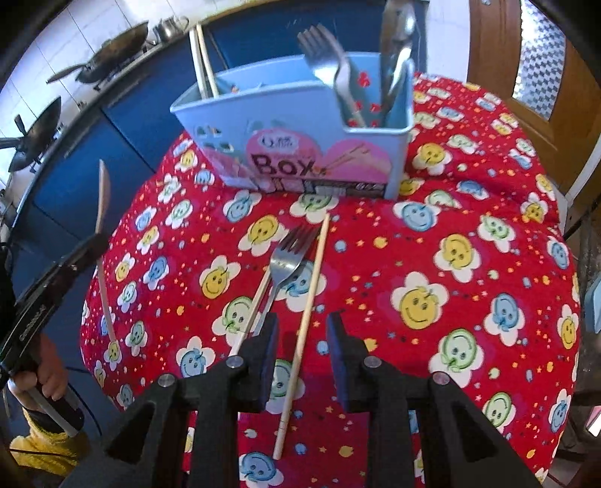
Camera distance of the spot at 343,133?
around 132mm
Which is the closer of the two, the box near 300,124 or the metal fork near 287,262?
the box
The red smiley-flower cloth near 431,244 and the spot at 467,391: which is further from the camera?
the red smiley-flower cloth near 431,244
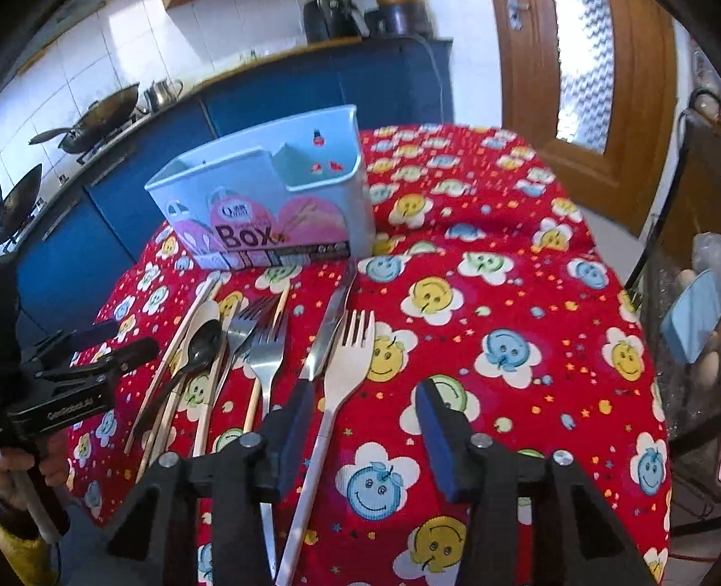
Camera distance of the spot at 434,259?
around 201mm
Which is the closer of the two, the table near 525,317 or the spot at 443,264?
the table near 525,317
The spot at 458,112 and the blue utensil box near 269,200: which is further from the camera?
the spot at 458,112
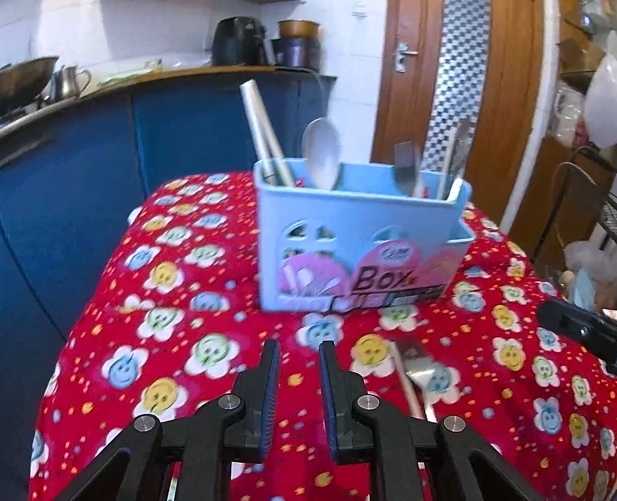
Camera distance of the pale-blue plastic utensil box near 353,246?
around 195mm
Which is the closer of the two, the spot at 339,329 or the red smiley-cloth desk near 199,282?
the spot at 339,329
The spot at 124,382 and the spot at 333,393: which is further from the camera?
the spot at 124,382
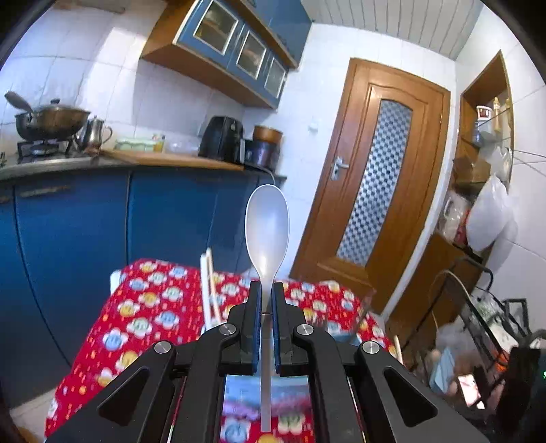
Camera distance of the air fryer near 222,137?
around 1113mm
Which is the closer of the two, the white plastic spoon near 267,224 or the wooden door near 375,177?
the white plastic spoon
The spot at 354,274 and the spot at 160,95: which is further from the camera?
the spot at 354,274
